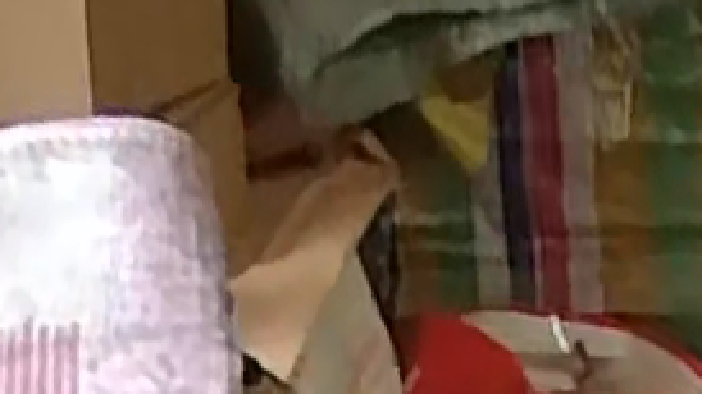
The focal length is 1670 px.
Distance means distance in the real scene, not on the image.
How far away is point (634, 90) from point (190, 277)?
2.552ft

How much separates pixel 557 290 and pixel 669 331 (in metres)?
0.115

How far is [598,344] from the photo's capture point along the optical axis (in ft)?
4.747

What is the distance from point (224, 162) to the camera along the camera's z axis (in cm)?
101.5

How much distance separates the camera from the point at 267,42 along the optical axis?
38.68 inches

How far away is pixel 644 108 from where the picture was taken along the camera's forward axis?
1.353 m

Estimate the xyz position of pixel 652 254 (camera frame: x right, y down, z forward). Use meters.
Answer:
(0.275, 0.053, 1.537)

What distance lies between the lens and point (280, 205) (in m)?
1.084

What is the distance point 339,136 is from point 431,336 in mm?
268

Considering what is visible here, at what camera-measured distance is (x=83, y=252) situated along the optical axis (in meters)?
0.606

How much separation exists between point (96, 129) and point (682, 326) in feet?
3.142

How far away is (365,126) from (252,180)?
0.124m

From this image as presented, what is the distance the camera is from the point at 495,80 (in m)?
1.215

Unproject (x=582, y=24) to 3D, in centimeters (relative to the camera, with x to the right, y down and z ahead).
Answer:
(16.4, -12.2, 118.9)

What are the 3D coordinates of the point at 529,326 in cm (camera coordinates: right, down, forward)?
(15.0, 10.9, 141.7)

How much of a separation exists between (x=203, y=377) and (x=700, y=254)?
3.405ft

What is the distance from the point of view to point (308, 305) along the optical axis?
2.972ft

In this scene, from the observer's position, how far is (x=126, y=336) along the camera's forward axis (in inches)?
22.85
